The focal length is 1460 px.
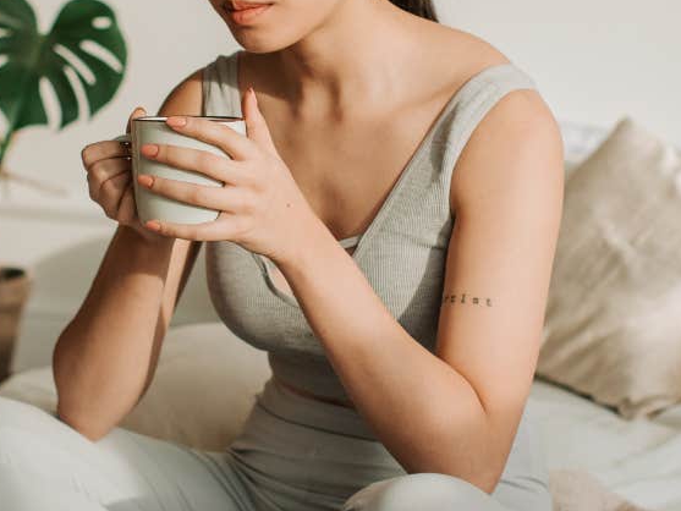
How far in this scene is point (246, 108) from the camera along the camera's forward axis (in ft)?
3.46

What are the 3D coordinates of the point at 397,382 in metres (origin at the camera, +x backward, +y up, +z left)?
(-1.10, -0.09, -0.04)

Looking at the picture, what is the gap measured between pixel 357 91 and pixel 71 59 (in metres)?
1.88

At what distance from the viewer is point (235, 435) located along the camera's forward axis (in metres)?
1.81

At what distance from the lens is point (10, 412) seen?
1281 millimetres

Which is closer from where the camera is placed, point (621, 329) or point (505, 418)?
point (505, 418)

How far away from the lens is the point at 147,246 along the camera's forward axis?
4.28 ft

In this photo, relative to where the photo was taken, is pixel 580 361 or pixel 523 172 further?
pixel 580 361

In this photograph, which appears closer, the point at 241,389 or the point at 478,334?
the point at 478,334

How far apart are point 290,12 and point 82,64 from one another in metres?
1.66

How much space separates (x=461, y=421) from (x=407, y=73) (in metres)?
0.36

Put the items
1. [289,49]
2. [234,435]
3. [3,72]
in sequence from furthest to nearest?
[3,72] > [234,435] > [289,49]

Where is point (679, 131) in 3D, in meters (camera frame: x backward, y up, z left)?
(-2.75, 0.23, -0.63)

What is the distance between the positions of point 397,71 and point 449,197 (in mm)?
146

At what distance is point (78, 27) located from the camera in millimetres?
2597

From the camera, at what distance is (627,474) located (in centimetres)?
179

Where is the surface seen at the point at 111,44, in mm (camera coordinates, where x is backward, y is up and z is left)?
(-2625, 382, 414)

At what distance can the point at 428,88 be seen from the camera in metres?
1.31

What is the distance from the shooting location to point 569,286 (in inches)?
85.6

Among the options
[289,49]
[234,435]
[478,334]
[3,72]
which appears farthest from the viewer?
[3,72]

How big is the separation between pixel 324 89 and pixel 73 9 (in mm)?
1354

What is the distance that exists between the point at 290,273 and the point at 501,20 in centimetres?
183

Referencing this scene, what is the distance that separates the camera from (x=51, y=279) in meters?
3.12
